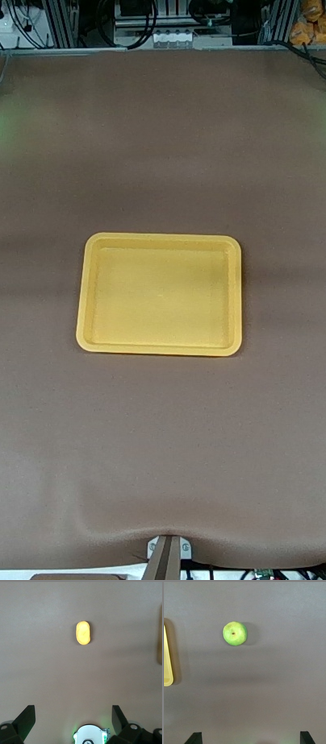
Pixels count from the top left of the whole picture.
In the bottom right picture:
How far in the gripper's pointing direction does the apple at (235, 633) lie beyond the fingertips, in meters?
0.388
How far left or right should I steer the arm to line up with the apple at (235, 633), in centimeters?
left: 7.2
